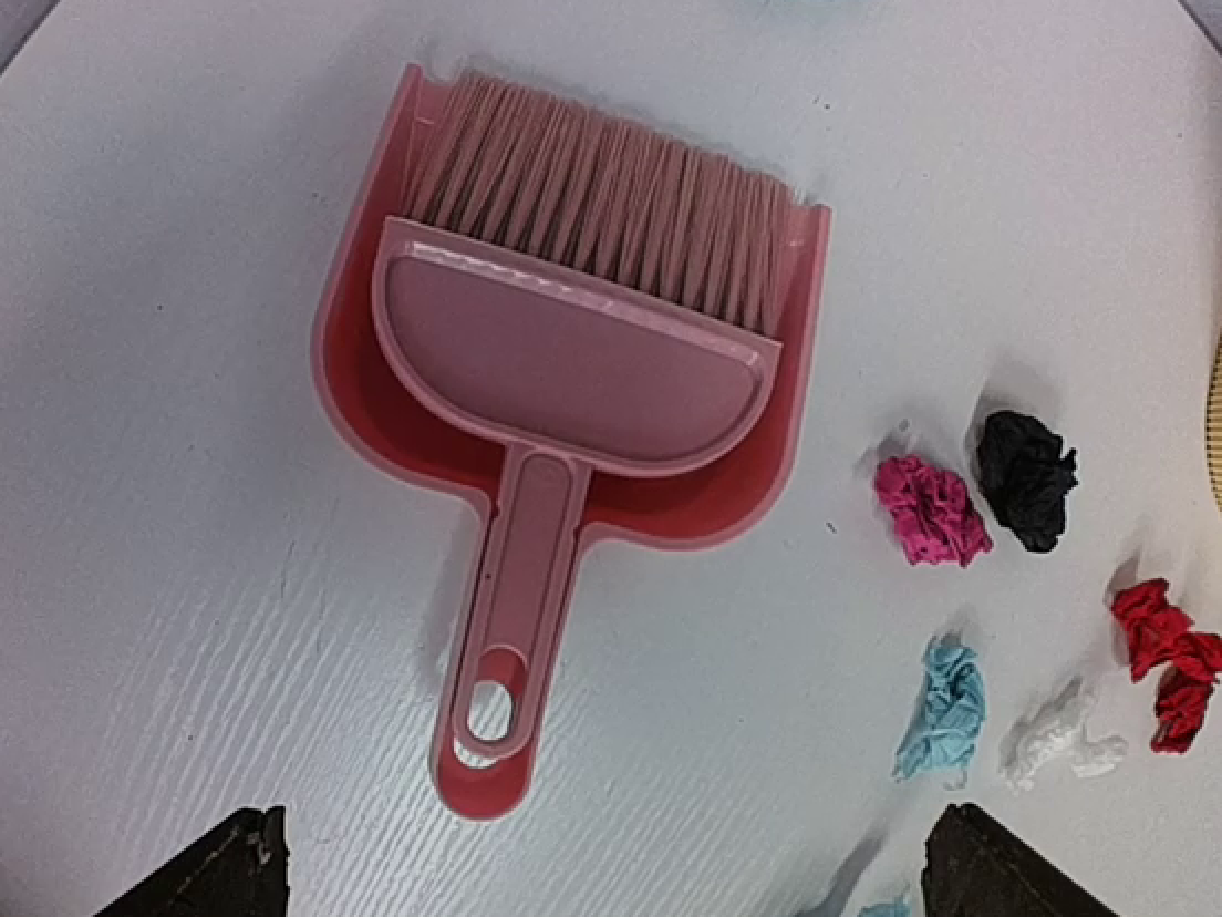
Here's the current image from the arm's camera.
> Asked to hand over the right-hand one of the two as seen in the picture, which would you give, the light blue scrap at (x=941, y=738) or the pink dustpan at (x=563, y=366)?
the light blue scrap
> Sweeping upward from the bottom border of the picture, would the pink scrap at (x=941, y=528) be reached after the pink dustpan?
no
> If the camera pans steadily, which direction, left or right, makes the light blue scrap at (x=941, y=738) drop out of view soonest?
left
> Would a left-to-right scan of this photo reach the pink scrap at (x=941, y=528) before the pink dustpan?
no
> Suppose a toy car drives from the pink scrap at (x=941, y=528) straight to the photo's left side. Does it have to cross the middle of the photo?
yes
